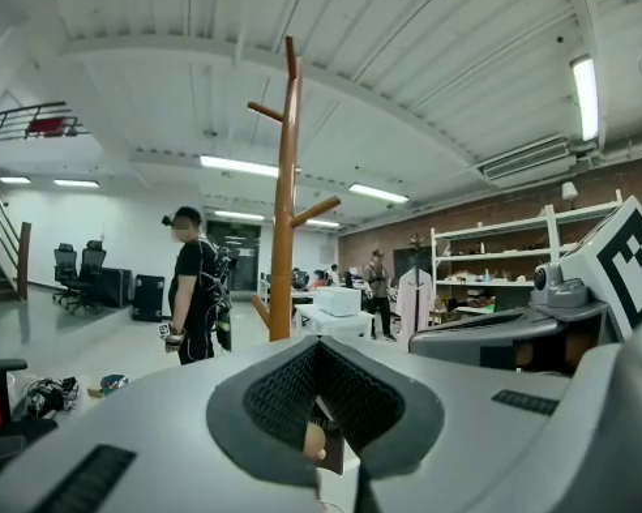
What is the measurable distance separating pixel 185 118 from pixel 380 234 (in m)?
4.73

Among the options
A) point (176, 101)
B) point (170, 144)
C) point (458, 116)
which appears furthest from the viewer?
point (170, 144)

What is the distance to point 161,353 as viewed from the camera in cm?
204.5

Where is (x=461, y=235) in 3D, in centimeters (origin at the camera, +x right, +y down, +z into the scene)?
(241.7, -32.6, 298.6)

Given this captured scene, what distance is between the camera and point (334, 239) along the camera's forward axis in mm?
5330

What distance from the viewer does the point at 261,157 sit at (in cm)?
268.2

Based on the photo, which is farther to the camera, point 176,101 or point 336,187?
point 336,187

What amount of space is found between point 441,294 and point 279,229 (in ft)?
13.56

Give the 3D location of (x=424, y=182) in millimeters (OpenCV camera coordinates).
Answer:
(1946, -1364, 3287)

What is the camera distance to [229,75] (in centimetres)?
122.6

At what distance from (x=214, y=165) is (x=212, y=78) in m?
1.04

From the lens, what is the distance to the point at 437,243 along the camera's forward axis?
361.2 cm

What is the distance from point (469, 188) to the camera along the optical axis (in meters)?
3.26

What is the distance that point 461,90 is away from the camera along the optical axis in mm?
1272

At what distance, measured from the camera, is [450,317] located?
3.00 m

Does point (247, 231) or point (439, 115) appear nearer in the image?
point (439, 115)

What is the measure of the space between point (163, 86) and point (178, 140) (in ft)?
3.25

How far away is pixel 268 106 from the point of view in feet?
5.49

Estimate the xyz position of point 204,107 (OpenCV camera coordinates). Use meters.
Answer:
(-1.255, -1.581, 1.581)

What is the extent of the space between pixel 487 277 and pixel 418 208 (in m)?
2.30

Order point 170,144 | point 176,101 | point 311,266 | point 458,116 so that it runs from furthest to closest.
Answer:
1. point 311,266
2. point 170,144
3. point 458,116
4. point 176,101

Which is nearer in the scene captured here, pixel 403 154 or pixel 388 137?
pixel 388 137

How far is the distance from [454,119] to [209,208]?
5.08 m
